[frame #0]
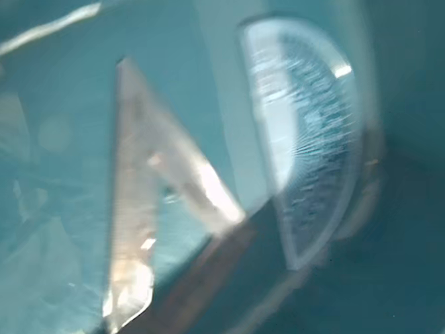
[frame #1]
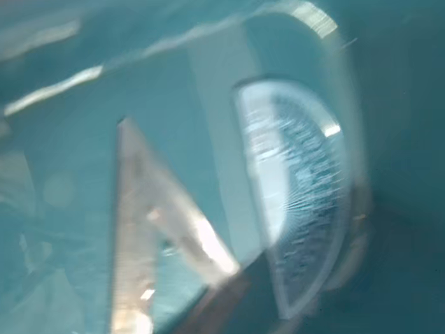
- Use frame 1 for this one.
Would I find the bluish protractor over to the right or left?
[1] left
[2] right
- 2
